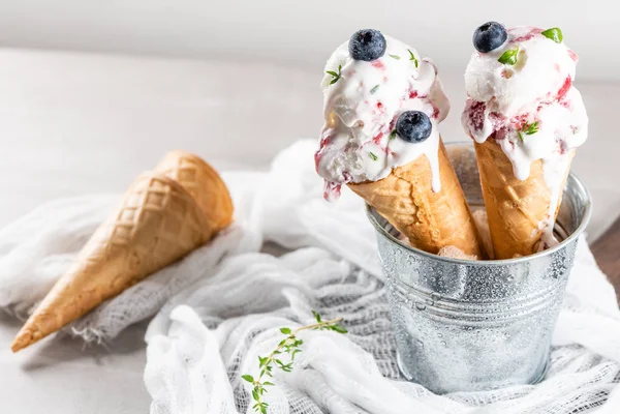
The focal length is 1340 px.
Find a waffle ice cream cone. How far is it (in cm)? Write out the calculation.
Location: (135, 240)
Opposite edges: (11, 348), (216, 174)
Size in the image = sqrt((216 - 11)**2 + (348 - 174)**2) = 269 px
True size ~ 13.4 cm
Depth = focal length * true size / size in the image = 1340 * 13.4 / 269 = 66.8 cm
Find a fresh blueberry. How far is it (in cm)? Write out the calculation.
Location: (367, 45)
Opposite edges: (349, 48), (384, 41)
Size in the image = sqrt((384 - 349)**2 + (48 - 41)**2) = 36 px
True size ~ 1.4 cm
Depth = focal length * true size / size in the image = 1340 * 1.4 / 36 = 52.1 cm
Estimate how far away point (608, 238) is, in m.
0.68
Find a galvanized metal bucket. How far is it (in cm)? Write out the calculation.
Location: (477, 300)
Opposite edges: (407, 377), (581, 182)
Size in the image = sqrt((581 - 407)**2 + (377 - 182)**2) = 261 px
True size ~ 11.0 cm
Depth = focal length * true size / size in the image = 1340 * 11.0 / 261 = 56.5 cm
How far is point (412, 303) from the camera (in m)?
0.57
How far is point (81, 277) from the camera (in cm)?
64.7
